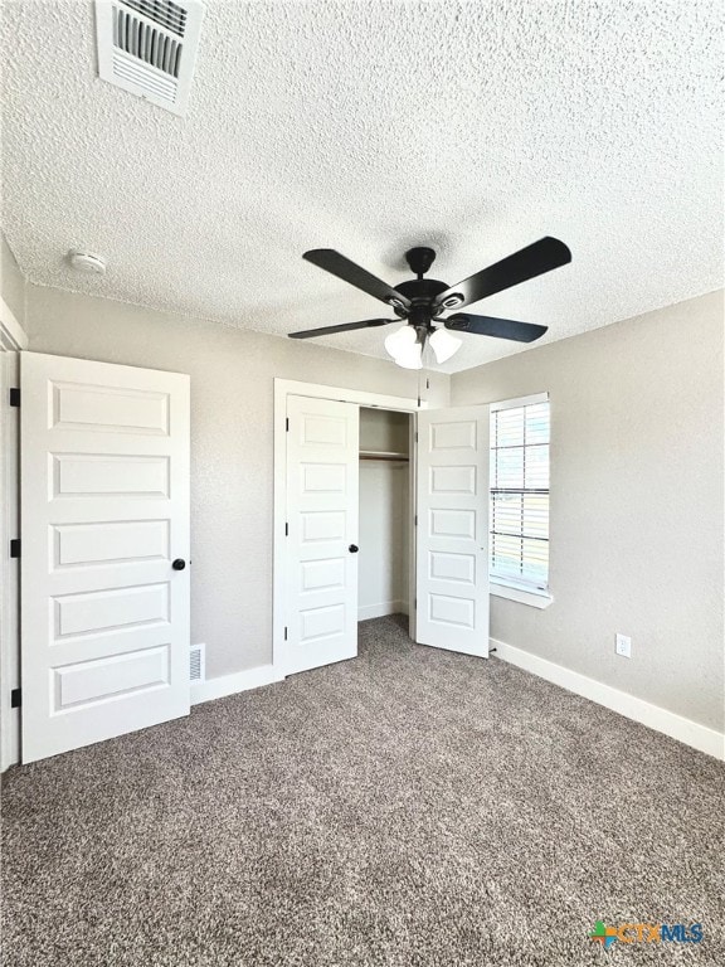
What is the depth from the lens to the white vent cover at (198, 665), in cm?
275.4
